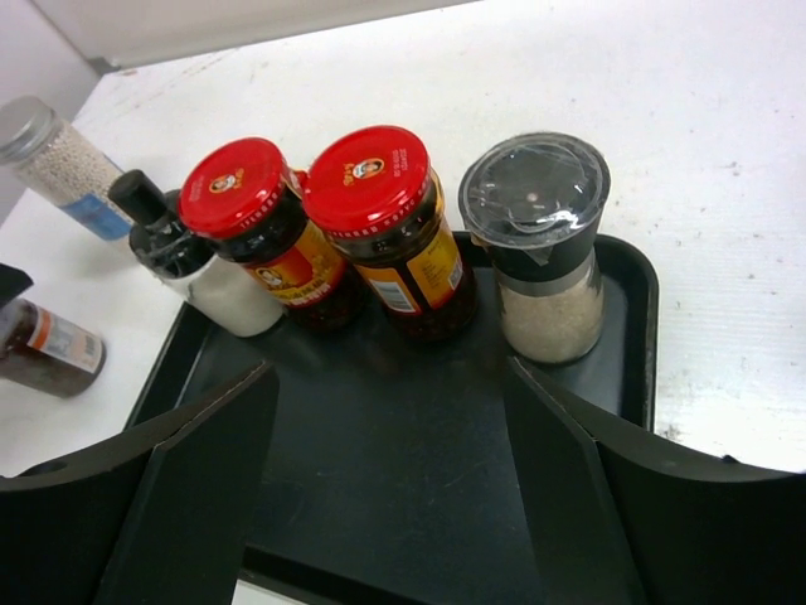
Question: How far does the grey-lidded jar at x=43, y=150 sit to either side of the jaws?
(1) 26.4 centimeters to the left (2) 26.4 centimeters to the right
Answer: (1)

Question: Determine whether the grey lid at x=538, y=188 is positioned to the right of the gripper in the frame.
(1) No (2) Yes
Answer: (2)

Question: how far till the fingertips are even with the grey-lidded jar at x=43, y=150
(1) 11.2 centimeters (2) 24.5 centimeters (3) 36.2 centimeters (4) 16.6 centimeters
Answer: (2)

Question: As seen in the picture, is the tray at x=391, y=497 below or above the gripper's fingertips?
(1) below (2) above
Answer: (1)

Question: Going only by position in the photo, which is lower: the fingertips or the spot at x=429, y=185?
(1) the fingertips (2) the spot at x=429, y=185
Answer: (1)

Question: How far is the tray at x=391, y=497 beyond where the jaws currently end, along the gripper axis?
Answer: 2.2 centimeters

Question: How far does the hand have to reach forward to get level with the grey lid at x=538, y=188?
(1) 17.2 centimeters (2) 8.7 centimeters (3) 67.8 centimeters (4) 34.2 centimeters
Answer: (2)

